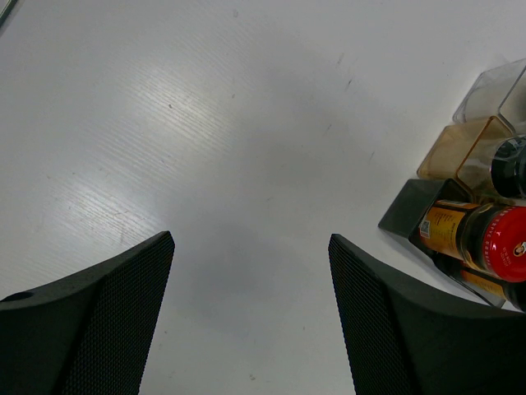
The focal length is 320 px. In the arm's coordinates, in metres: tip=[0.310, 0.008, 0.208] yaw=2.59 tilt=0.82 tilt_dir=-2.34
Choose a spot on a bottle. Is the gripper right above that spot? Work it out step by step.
Bottle: at (485, 236)
Spot straight below the gripper: (214, 200)
Gap right in the picture ≈ 0.219 m
Gap up in the picture ≈ -0.022 m
Picture right, in the arm's axes = (cos(yaw), sin(yaw)) = (cos(2.59), sin(2.59)) = (-0.852, 0.524)
Picture up, in the arm's axes = (-sin(yaw), cos(yaw)) = (-0.524, -0.852)
Move = gap right × picture right + gap up × picture up = 0.219 × (-0.852, 0.524) + (-0.022) × (-0.524, -0.852) = (-0.175, 0.134) m
New position = tip + move = (0.310, 0.008) + (-0.175, 0.134) = (0.135, 0.142) m
Length of the move = √((-0.175)² + 0.134²) = 0.220 m
Lined up (within 0.02 m)? 0.220 ≥ 0.02, so no
